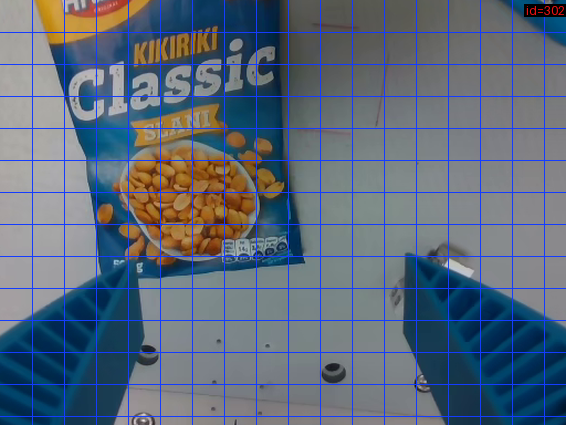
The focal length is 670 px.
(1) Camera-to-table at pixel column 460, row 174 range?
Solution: 44.7 cm.
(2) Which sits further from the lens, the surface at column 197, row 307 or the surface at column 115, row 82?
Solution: The surface at column 197, row 307.
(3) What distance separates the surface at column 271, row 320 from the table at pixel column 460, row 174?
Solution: 16.7 cm.
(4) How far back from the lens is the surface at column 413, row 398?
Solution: 51.5 cm.
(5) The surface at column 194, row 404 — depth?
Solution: 50.9 cm.
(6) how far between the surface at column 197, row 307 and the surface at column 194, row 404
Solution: 8.4 cm.
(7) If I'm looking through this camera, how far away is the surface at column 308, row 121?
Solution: 43.1 cm.
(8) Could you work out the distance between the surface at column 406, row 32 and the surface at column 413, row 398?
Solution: 27.4 cm.
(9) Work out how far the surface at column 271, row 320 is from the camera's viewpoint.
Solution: 48.5 cm.
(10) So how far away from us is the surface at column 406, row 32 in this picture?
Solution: 41.2 cm.
